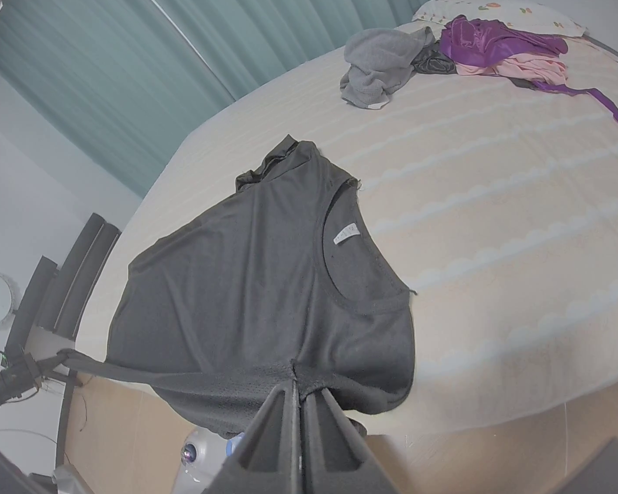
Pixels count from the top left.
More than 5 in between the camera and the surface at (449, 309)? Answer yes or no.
Yes
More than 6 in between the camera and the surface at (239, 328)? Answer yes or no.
Yes
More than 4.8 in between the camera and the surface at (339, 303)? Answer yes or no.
Yes
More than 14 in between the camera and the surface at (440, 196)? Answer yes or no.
No
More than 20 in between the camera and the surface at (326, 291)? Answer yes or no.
No
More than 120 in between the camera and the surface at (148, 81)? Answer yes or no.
No
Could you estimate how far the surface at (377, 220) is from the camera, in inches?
I'd say 10.3 in.
